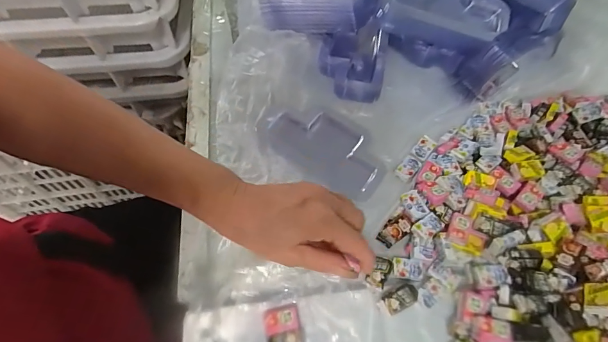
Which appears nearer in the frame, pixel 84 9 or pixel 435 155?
pixel 435 155

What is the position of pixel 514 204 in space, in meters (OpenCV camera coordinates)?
(0.198, 0.032, 0.344)

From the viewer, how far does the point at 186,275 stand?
1.069 ft

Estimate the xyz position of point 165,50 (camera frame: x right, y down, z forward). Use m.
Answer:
(-0.202, -0.176, 0.531)

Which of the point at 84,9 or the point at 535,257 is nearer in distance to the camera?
the point at 535,257

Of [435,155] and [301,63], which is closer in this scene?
[435,155]

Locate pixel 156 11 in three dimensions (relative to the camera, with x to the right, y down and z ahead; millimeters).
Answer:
(-189, -205, 469)

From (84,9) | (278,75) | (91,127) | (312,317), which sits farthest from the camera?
(84,9)

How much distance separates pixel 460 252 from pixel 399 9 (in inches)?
9.90

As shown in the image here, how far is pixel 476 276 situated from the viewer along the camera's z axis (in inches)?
12.05

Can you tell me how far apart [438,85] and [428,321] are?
0.882ft

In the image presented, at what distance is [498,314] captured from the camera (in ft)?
0.930

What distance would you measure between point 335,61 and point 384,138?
10.9cm

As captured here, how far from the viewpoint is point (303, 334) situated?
296 mm

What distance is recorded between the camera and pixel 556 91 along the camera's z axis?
0.409 meters

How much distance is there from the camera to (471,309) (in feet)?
0.952

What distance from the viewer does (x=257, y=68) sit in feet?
1.380

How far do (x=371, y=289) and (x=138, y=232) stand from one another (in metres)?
0.325

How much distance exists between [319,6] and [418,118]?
0.562ft

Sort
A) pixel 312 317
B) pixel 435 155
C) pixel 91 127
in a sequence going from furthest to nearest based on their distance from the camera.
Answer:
pixel 435 155
pixel 312 317
pixel 91 127

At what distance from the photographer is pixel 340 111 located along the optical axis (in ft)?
1.344

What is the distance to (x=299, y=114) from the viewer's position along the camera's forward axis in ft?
1.327

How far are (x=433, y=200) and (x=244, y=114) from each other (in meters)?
0.214
